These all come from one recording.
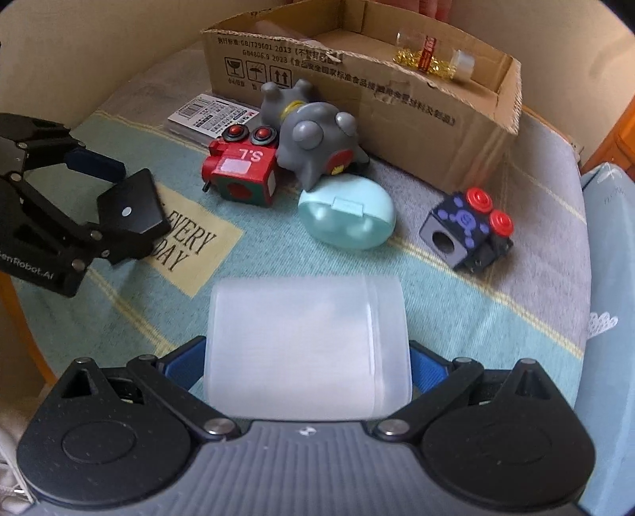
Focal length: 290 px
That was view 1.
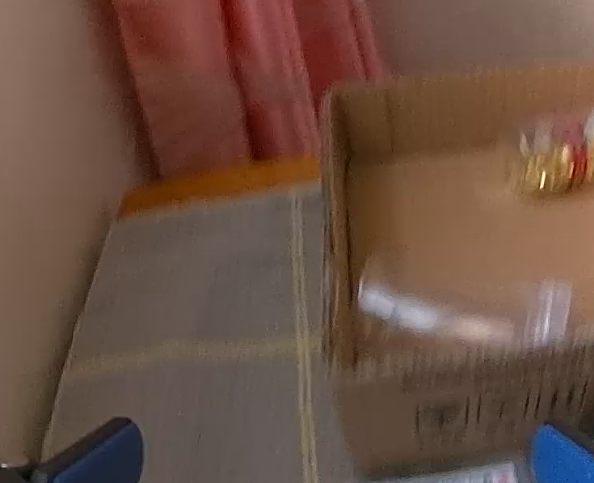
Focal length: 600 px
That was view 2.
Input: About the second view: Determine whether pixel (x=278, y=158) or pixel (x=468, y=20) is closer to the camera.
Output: Pixel (x=278, y=158).
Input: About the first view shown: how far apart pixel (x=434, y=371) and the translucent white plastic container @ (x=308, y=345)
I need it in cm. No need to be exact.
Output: Roughly 5 centimeters.
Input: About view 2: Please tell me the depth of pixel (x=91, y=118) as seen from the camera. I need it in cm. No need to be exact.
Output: Roughly 46 centimeters.
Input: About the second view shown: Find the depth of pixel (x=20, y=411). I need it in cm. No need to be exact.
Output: Roughly 30 centimeters.
